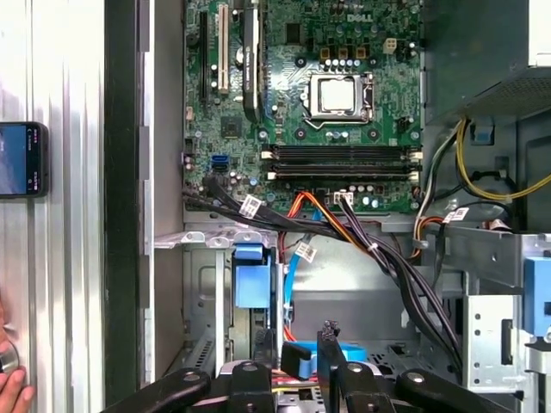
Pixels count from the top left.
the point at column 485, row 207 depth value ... 314 millimeters
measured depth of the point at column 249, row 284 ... 211 millimeters
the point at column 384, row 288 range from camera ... 369 millimeters
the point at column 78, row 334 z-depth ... 370 millimeters
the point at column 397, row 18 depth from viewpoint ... 349 millimeters
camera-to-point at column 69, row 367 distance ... 371 millimeters
